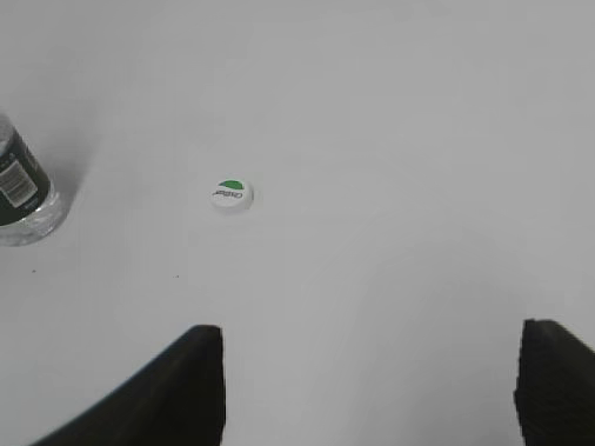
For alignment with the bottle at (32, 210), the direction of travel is left.
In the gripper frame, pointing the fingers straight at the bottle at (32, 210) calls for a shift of 23 centimeters left and 7 centimeters down.
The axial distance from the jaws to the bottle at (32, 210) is 29 centimeters.
